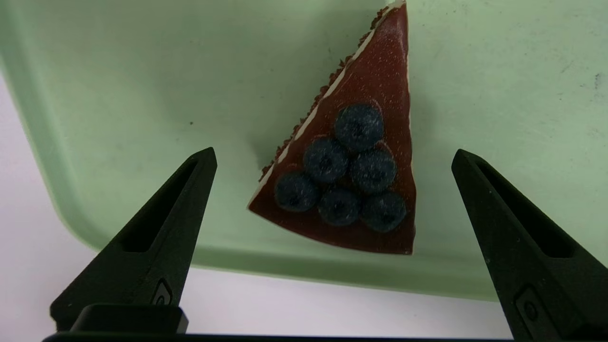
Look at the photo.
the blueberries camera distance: 11.0 centimeters.
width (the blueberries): 1.4 centimeters.
